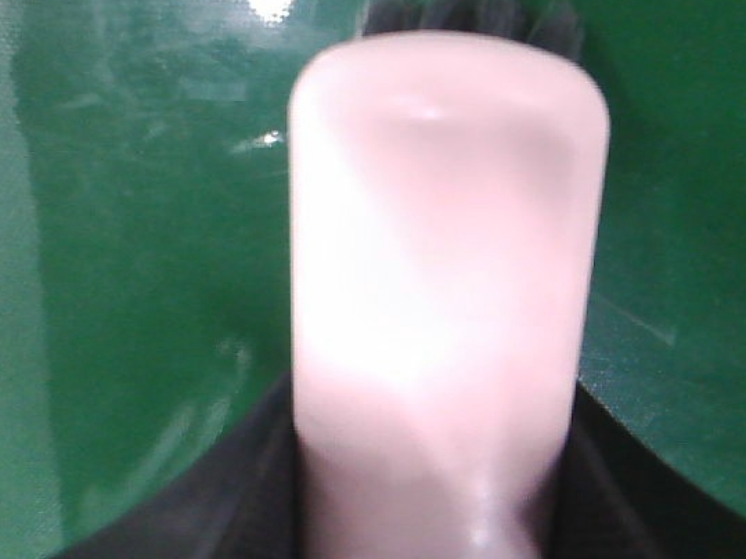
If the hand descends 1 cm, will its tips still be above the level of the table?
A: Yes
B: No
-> A
